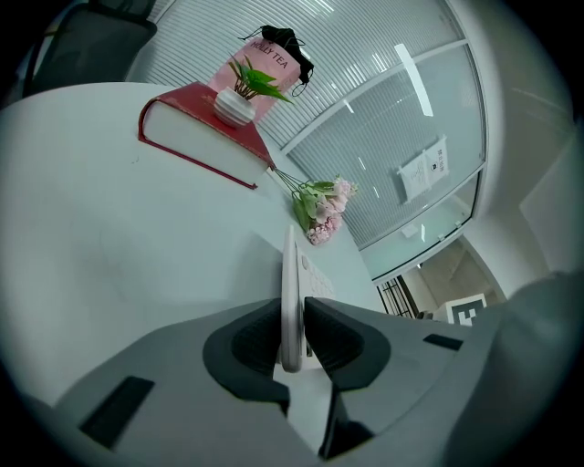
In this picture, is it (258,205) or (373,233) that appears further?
(373,233)

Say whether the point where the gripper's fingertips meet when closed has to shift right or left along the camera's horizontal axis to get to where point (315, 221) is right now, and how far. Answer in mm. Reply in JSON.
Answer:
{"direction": "right", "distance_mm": 38}

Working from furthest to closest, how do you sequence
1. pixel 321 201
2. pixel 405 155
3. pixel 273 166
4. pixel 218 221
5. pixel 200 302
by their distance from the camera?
pixel 405 155 → pixel 321 201 → pixel 273 166 → pixel 218 221 → pixel 200 302

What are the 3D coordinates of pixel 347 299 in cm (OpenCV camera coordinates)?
(12.1, 14.5, 27.0)

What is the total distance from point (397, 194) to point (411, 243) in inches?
41.79

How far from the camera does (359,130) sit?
60.4 cm

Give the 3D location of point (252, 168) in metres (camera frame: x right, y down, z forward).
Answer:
(-0.056, -0.093, 0.183)

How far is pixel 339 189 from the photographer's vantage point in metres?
0.257

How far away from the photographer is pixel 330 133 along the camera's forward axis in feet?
2.032

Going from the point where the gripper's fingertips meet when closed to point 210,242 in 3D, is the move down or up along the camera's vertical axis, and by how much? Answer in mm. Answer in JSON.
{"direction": "up", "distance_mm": 45}

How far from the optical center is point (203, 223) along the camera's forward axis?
0.382 feet

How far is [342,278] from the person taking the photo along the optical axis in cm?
31.6

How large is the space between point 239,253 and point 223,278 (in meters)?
0.034

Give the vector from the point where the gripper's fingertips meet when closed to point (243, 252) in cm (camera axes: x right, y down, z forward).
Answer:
(-5.7, -3.4, 2.7)

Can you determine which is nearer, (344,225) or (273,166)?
(273,166)

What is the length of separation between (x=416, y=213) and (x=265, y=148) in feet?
4.709

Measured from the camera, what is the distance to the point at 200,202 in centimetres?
12.5

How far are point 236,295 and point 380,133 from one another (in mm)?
968

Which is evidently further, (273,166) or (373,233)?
(373,233)

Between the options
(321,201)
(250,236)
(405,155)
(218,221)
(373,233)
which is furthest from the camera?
(373,233)

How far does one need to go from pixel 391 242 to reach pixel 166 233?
5.971 feet

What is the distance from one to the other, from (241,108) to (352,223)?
3.524 ft

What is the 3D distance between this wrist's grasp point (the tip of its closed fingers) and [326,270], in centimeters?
16.9

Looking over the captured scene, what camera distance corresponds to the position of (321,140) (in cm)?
64.3

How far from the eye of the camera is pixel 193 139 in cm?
11.7

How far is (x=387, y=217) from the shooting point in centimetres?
102.9

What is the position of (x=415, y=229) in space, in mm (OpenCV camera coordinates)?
(1477, -44, 1314)
